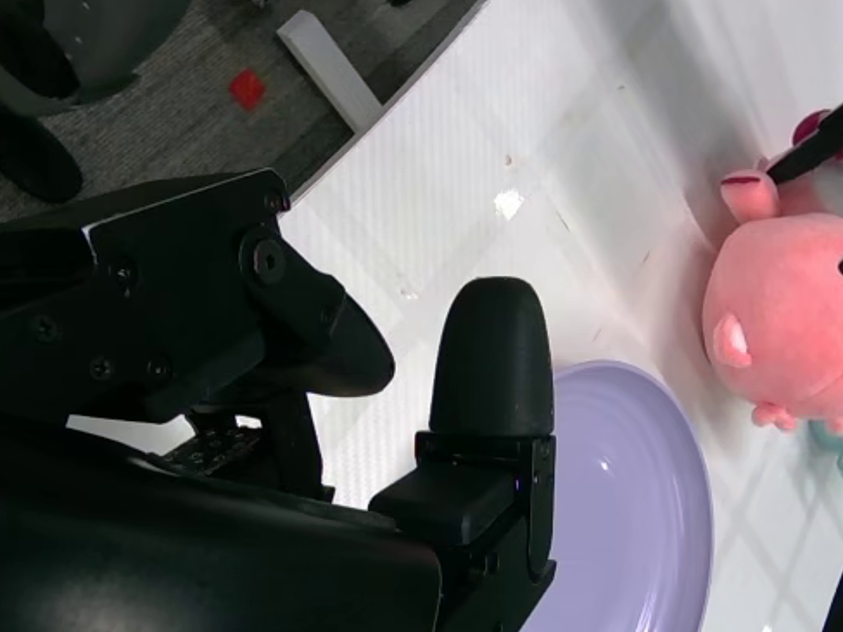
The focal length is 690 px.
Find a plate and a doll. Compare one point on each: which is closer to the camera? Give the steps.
Plate: pixel (640, 556), depth ≈ 39.0 cm
Doll: pixel (812, 313), depth ≈ 34.5 cm
Depths: 34.5 < 39.0
Closer: doll
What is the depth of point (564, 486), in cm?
34.8
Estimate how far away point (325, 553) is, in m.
0.074
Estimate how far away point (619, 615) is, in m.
0.380
